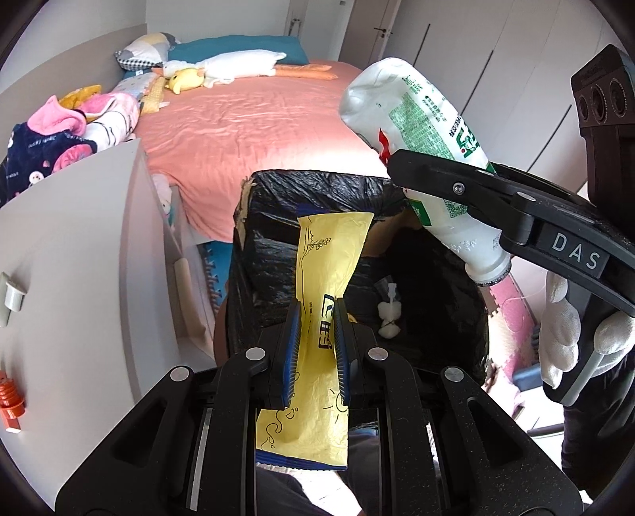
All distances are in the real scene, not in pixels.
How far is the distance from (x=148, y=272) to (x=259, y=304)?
0.813ft

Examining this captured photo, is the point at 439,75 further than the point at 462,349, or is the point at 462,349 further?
the point at 439,75

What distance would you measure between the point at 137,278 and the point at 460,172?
28.3 cm

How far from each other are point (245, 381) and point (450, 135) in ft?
0.412

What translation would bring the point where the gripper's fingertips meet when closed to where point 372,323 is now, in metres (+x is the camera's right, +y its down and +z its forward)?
(0.111, 0.110, 0.347)

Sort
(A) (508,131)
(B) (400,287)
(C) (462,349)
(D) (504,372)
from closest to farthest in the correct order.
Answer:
1. (C) (462,349)
2. (B) (400,287)
3. (D) (504,372)
4. (A) (508,131)

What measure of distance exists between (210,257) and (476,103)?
2.163 meters

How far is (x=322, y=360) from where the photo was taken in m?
0.107

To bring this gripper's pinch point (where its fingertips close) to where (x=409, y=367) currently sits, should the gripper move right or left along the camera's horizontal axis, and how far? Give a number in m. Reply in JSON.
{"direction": "right", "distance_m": 0.030}

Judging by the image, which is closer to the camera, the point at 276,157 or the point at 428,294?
the point at 428,294

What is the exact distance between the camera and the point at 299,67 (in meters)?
1.270

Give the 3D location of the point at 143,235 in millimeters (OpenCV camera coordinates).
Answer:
(-224, -22, 254)

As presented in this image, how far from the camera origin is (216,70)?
1023 mm

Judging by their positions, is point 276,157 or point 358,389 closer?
point 358,389

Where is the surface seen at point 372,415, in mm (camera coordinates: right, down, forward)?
(56, 171, 211)

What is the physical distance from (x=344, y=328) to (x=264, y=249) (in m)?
0.400

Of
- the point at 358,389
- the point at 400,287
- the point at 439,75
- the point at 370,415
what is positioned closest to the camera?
the point at 358,389

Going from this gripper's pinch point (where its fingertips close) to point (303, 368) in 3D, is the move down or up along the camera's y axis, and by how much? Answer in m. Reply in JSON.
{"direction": "down", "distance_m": 0.020}

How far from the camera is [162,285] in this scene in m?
0.305

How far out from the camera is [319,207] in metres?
0.443

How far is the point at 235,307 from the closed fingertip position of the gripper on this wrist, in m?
0.164

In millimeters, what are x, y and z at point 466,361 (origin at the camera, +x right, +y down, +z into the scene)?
(213, 157, 281)

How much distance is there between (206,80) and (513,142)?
6.788 feet

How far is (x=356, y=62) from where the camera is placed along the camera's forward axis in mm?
2266

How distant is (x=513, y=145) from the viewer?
123.7 cm

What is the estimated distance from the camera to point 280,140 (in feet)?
2.659

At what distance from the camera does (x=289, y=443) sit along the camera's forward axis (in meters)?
0.092
